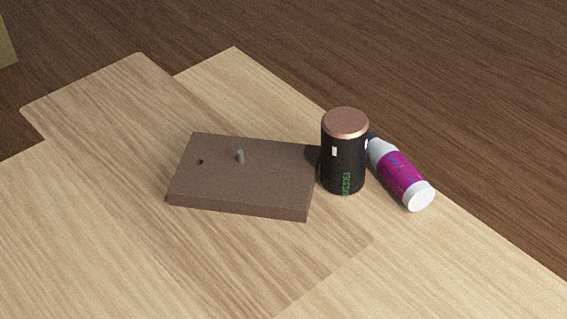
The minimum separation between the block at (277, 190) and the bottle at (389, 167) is 0.06 m.
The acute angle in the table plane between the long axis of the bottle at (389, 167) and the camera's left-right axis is 64°.
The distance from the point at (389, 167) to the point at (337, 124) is 0.11 m.
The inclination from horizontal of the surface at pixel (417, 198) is 89°.
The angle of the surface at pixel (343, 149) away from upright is 0°.
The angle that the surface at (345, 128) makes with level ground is 0°.
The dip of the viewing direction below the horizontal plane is 45°.
